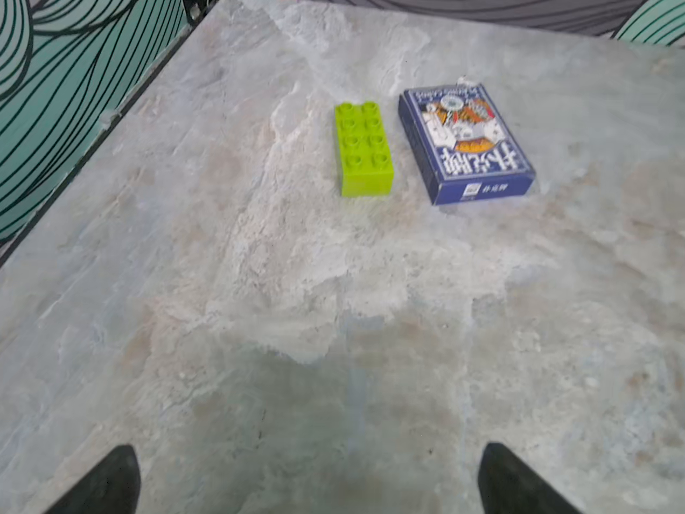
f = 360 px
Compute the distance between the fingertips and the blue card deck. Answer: 21.3 cm from the fingertips.
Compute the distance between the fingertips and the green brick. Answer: 18.9 cm from the fingertips.
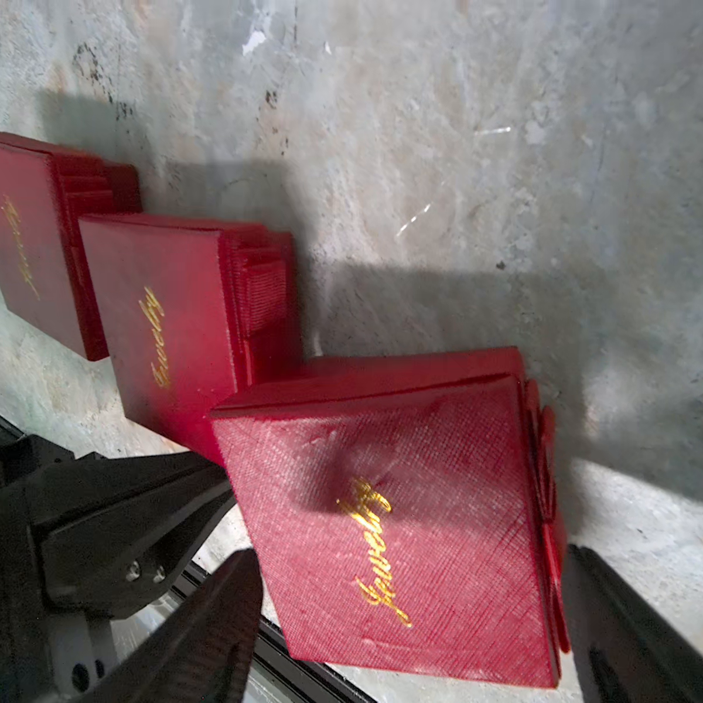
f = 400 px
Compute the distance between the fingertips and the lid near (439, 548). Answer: 1.4 cm from the fingertips.
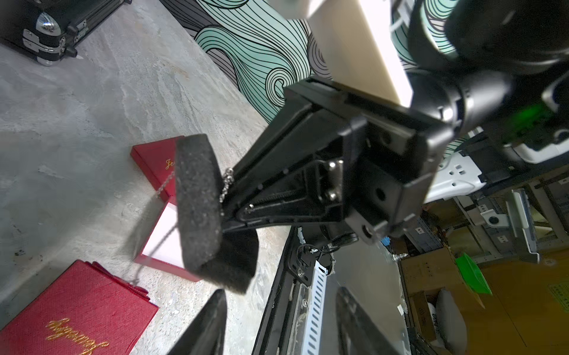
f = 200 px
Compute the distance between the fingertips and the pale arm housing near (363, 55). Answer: 10.9 cm from the fingertips.
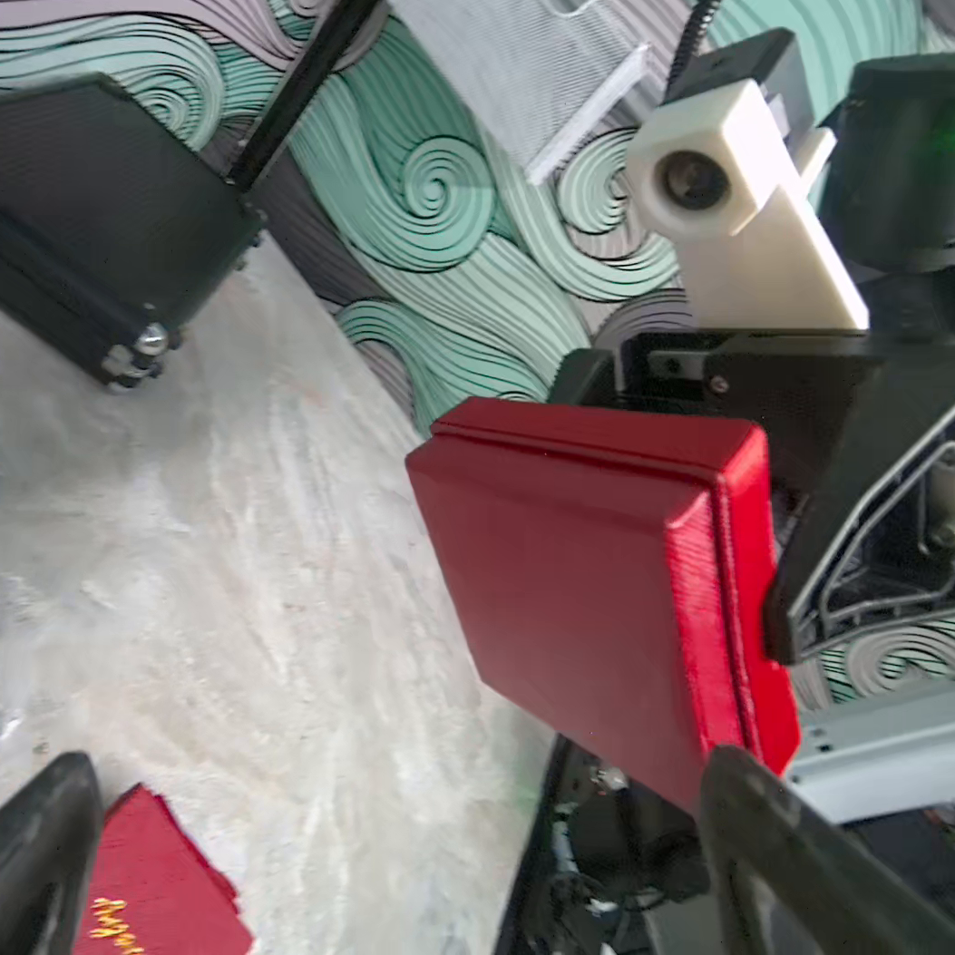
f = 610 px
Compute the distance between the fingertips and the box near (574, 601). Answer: 6.8 cm from the fingertips.
